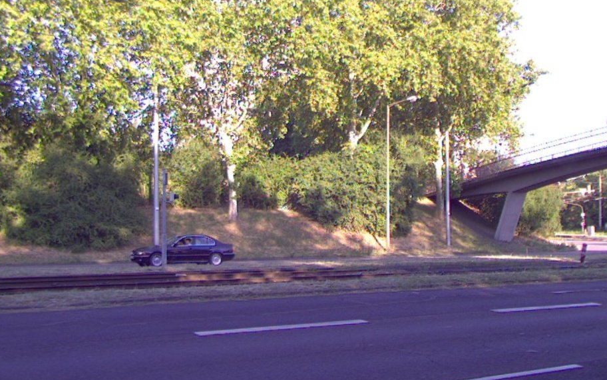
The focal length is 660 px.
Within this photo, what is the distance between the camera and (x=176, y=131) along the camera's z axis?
47933 millimetres

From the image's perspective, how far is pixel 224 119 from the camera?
147 ft

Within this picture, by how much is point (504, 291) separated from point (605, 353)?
5.95m

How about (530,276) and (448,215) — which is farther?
(448,215)

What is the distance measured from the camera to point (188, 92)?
50.2 meters

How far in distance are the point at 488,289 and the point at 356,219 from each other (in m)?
33.7

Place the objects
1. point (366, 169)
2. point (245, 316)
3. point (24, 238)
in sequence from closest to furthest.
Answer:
1. point (245, 316)
2. point (24, 238)
3. point (366, 169)

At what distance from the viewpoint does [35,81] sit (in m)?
39.3

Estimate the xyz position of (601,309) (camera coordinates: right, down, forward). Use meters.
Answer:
(4.98, 1.91, 11.02)

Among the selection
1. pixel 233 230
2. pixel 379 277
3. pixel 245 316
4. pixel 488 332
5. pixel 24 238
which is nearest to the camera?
pixel 488 332

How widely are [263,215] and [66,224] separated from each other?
13917 millimetres

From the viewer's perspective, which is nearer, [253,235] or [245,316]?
[245,316]

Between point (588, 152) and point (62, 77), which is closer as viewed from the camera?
point (62, 77)

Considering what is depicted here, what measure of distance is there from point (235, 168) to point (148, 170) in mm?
6257

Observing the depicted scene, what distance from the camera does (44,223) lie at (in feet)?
116

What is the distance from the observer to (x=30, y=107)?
41.8 metres

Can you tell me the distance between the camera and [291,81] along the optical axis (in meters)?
54.3

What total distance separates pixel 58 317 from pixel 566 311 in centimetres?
781

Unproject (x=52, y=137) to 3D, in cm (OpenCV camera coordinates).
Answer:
(-1465, -295, 3800)

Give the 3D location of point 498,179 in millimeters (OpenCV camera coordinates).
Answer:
(15966, -789, 54325)

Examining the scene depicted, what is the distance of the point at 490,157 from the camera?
6259 cm

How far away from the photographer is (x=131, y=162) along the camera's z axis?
40584 millimetres

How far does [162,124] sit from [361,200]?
15.3m
